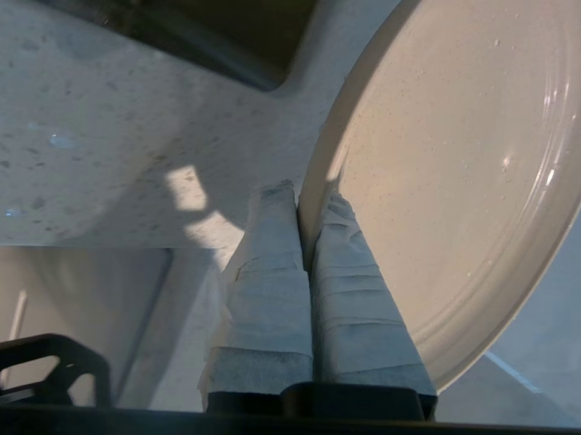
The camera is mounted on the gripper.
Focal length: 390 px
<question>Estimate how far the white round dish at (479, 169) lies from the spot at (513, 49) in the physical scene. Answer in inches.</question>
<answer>2.4 in</answer>
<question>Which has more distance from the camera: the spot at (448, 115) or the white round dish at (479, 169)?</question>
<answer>the white round dish at (479, 169)</answer>
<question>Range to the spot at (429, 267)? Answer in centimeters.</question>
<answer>22.7 cm</answer>
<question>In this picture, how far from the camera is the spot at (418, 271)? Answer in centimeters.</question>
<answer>22.2 cm</answer>
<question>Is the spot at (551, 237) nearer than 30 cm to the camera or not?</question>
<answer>yep</answer>
